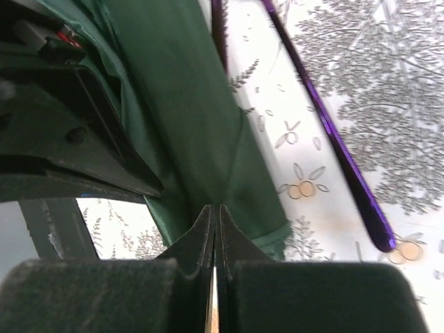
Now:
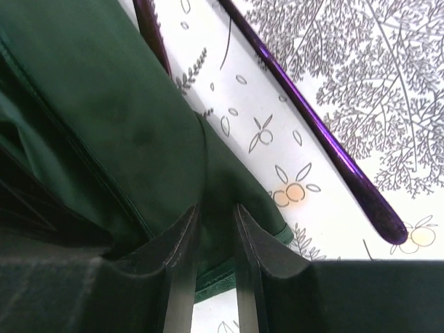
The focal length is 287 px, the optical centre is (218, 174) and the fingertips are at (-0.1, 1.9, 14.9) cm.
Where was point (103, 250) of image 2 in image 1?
[154, 193]
